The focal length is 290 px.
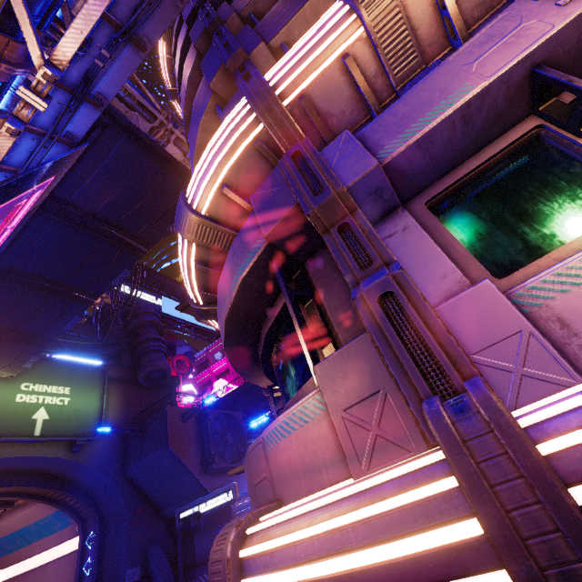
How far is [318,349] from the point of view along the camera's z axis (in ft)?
10.1

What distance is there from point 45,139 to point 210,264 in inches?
228

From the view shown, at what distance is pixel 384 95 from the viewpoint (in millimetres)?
3822

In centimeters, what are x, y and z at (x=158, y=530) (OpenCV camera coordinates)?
(-934, 1691, 2053)

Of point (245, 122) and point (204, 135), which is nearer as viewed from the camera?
point (245, 122)

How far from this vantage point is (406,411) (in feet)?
5.41

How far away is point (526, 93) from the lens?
2.68m

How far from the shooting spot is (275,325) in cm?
405

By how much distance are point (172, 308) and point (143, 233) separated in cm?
4650

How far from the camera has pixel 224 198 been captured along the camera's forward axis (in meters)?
4.49

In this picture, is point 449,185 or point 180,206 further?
point 180,206

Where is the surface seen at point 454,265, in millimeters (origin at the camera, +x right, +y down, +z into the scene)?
(1440, -221, 2566)

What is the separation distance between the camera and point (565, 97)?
2.68 metres

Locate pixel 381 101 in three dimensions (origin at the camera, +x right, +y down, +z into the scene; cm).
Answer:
(120, -252, 386)

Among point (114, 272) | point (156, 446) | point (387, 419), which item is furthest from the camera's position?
point (156, 446)

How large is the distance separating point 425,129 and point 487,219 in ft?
3.48

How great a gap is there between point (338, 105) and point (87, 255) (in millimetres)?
12734

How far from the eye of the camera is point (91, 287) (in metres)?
13.8

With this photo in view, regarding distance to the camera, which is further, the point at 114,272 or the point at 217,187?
the point at 114,272

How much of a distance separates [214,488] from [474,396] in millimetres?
23740

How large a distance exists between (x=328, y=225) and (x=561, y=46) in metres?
2.47

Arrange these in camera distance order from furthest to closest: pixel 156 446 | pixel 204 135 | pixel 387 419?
pixel 156 446 > pixel 204 135 > pixel 387 419

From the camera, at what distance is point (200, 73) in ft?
26.5
